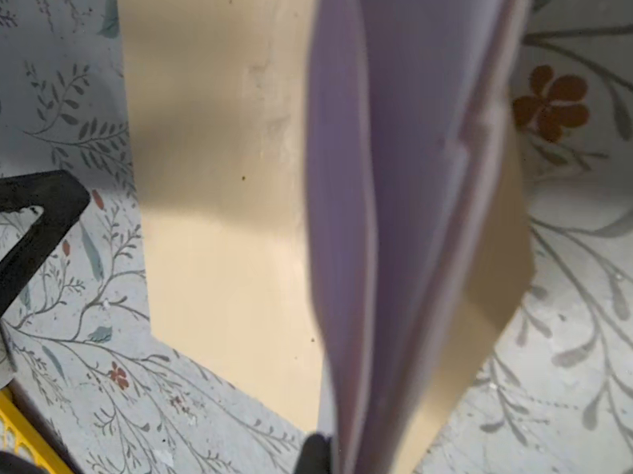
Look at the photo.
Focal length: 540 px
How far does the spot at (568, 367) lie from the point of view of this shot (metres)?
0.134 m
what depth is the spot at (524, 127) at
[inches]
4.6 in
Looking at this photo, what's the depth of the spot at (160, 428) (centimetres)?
28.2 cm
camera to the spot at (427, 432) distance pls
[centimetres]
16.8 cm
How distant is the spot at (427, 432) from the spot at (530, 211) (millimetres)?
75 mm
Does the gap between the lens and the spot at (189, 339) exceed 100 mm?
yep
